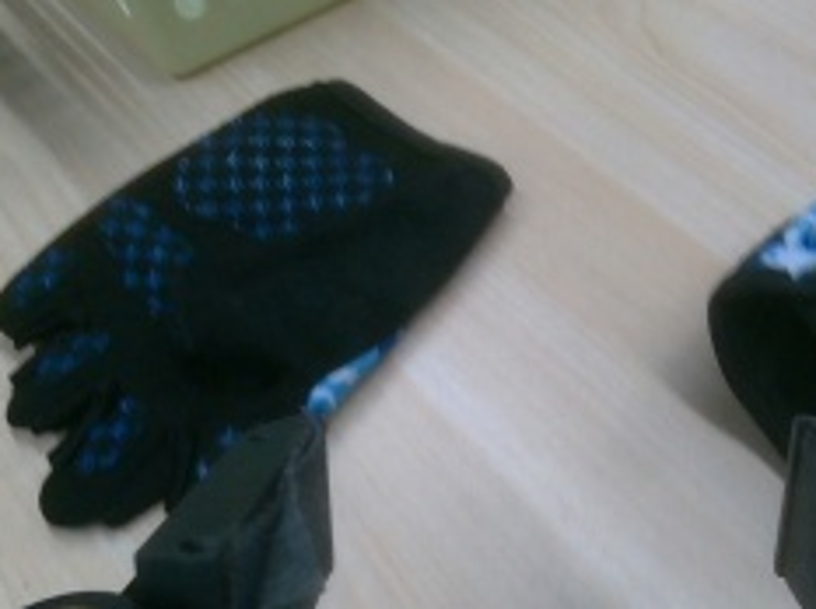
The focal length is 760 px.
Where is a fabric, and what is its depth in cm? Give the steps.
Location: (215, 302)
Edges: (16, 425), (466, 155)
Size in the image = sqrt((466 - 16)**2 + (425 - 155)**2) = 525 px
Physical size ~ 12.5 cm
Depth = focal length * physical size / size in the image = 760 * 12.5 / 525 = 18.1 cm
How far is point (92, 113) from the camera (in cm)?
22.6
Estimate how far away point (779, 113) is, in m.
0.219
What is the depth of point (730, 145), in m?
0.213
